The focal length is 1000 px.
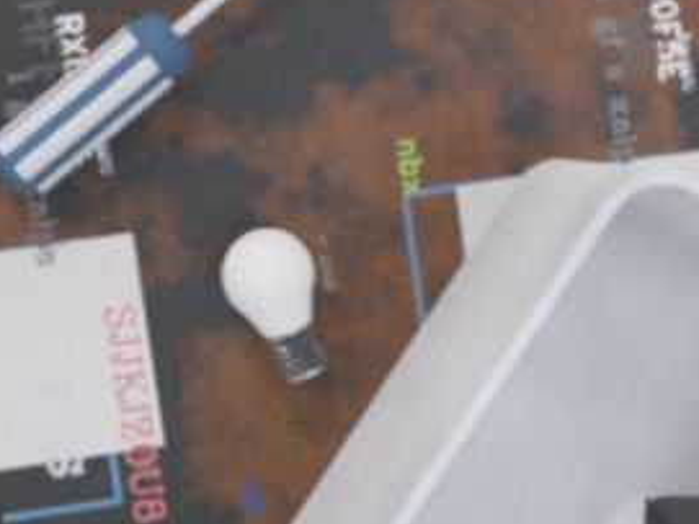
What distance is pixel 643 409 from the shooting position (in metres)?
0.31

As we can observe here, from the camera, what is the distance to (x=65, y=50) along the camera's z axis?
282 mm

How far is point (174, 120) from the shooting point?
0.29 metres

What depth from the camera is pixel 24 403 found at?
0.29 m

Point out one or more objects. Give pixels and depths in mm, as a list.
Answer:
- screwdriver [125,76]: 265 mm
- bin [630,419]: 306 mm
- bulb [277,298]: 272 mm

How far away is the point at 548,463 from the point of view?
30.6 cm
